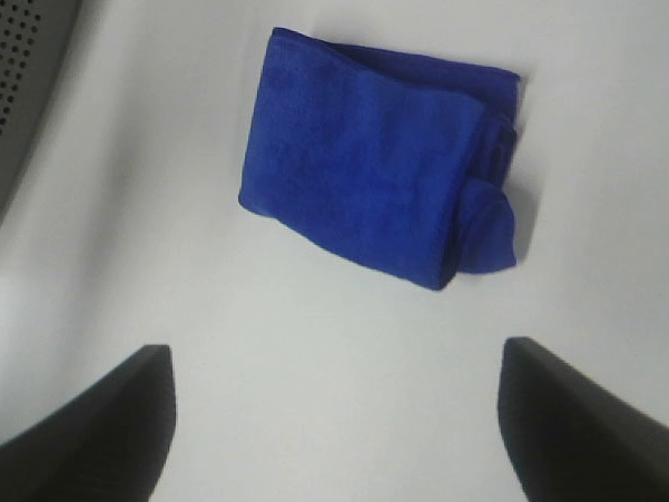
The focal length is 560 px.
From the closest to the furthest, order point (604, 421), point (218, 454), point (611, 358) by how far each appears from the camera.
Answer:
point (604, 421) < point (611, 358) < point (218, 454)

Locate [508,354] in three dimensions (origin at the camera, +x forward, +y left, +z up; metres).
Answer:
(0.117, -0.036, -0.021)

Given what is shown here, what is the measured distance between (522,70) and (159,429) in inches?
11.21

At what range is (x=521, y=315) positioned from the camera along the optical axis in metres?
0.32

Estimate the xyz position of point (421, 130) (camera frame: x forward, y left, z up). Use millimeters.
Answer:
(301, -47, 65)

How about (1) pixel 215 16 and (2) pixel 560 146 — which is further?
(1) pixel 215 16

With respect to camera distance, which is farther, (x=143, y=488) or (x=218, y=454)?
(x=218, y=454)

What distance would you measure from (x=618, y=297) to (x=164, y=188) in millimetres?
315

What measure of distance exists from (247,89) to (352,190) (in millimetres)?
134

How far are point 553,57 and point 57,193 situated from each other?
0.40 metres

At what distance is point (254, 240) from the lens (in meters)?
0.39

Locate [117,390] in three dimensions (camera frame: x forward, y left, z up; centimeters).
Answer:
(9.6, 3.7, -2.4)

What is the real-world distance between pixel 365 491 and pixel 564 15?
305 mm

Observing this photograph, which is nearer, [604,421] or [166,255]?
[604,421]

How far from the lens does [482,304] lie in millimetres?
326

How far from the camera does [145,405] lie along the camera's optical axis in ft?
0.34

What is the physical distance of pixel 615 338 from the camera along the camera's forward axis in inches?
11.77

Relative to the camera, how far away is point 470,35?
328 mm

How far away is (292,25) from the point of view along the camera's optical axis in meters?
0.38

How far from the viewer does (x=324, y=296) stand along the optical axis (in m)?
0.37

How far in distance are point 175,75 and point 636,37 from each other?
0.31 metres

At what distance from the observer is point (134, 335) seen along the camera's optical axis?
0.43 meters

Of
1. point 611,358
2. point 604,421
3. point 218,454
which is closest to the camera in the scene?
point 604,421
